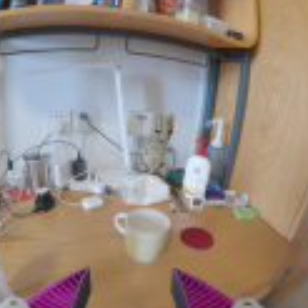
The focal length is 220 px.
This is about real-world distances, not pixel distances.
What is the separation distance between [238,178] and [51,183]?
62.7 cm

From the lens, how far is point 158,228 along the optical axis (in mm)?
455

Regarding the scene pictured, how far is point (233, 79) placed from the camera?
72.5cm

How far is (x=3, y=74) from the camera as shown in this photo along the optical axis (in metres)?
0.545

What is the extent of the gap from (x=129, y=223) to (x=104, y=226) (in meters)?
0.115

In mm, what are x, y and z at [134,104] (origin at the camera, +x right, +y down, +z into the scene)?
(-67, -179, 760)

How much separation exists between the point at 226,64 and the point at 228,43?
0.194 meters

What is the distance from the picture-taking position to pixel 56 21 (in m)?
0.432

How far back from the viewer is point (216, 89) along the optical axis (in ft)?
2.678

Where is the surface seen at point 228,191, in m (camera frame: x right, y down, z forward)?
(0.276, 0.128, 0.756)

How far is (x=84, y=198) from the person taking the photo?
61.4 cm

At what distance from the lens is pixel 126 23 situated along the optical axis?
0.501m

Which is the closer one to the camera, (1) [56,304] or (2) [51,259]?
(1) [56,304]

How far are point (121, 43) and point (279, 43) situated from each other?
510mm

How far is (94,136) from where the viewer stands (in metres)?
0.736

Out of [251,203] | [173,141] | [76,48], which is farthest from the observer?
[173,141]
